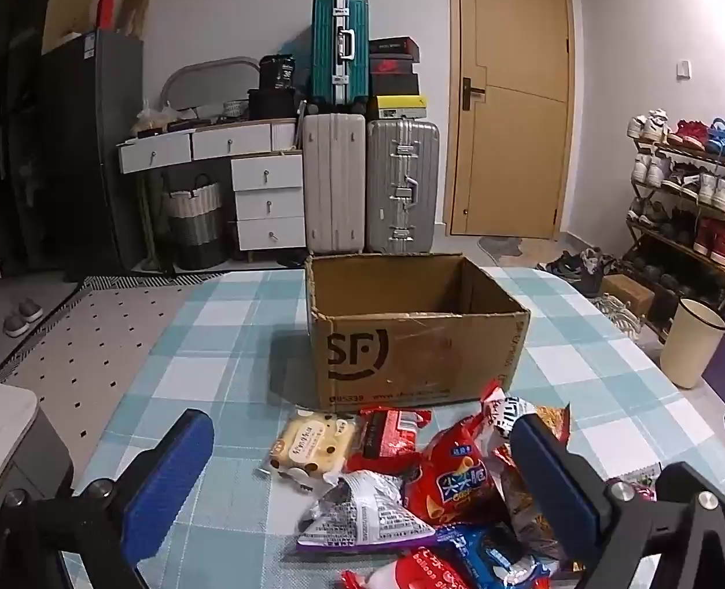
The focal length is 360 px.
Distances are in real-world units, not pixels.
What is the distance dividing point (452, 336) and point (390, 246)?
1834mm

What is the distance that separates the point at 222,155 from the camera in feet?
5.981

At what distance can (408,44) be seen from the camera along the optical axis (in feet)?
5.947

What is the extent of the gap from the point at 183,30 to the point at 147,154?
1.032 m

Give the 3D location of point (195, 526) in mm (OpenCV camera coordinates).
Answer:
(-150, 206, 244)

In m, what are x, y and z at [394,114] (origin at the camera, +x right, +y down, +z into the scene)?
(0.187, -1.063, 1.916)

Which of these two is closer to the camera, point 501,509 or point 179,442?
point 179,442

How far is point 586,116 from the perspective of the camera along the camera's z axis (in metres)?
2.313

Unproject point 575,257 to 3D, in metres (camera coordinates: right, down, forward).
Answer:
(1.473, -0.275, 2.154)

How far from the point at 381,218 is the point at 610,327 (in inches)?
64.69

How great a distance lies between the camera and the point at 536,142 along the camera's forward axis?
2.463 meters

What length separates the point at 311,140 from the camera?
186.3 centimetres

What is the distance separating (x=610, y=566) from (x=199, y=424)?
0.358 ft

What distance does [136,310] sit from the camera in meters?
1.690

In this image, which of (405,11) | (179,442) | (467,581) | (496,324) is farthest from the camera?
(405,11)

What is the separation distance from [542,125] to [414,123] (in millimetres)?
1345

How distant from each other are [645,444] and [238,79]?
2550mm

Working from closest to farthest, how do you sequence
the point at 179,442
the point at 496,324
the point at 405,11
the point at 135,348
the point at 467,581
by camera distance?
the point at 179,442 < the point at 467,581 < the point at 496,324 < the point at 135,348 < the point at 405,11

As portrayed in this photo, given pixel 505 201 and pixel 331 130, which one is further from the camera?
pixel 505 201

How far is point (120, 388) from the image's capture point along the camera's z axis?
3.728 ft

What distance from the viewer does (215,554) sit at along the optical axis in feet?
0.730

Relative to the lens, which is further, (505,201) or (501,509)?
(505,201)

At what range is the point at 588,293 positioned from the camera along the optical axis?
6.138ft
